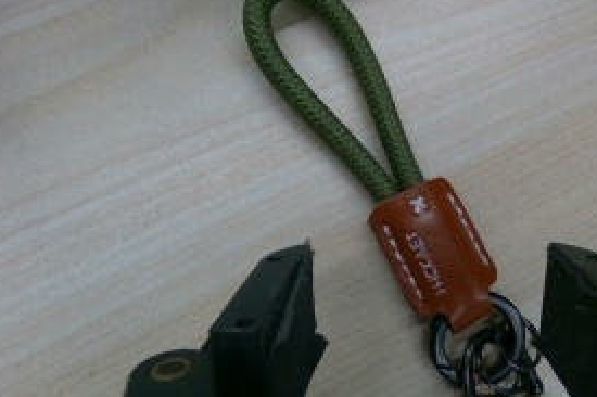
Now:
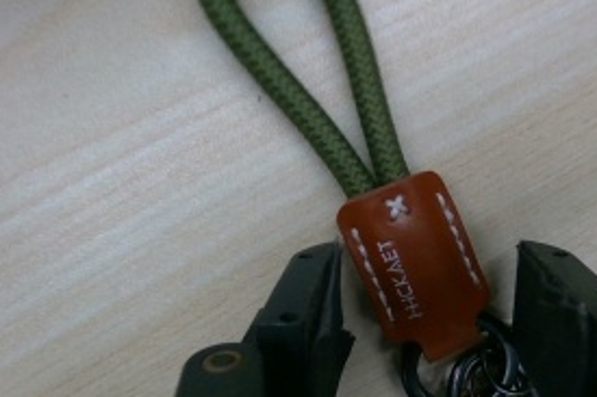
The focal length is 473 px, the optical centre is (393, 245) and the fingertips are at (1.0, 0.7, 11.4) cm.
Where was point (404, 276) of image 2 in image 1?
[429, 260]
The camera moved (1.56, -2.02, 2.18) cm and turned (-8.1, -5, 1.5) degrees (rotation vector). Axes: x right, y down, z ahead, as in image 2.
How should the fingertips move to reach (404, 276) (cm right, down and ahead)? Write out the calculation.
Match in image 1: (429, 260)
Lens distortion: small
With the camera's turn undone = (429, 260) rotated by (8.1, 5, -1.5) degrees = (471, 191)
Parallax in y = 191 - 276 = -85 px
Pixels from centre = 191 - 245 = -54 px
Depth = (focal length * move down - pixels from centre * move ahead) / parallax = (473 * (-2.02) - (-54) * 2.18) / (-85) = (-955.46 - (-117.72)) / (-85) = -837.74 / (-85) = 9.9 cm
Right of the camera = (x - centre x) * depth / focal length = (404 - 393) * 9.9 / 473 = 0.2 cm
Down from the camera = (y - centre y) * depth / focal length = (276 - 245) * 9.9 / 473 = 0.6 cm
Offset = (right, down, depth) - fingertips = (0.2, 0.6, 9.9) - (1.0, 0.7, 11.4) = (-0.8, -0.1, -1.5) cm
Between the fingers? yes
